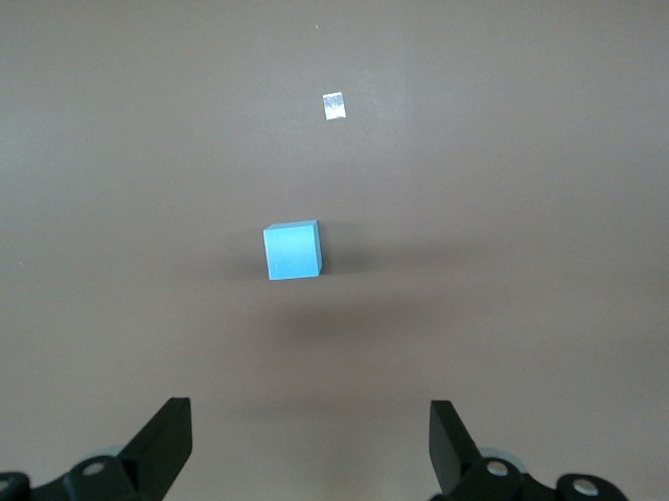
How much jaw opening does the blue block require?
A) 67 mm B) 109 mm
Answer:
A)
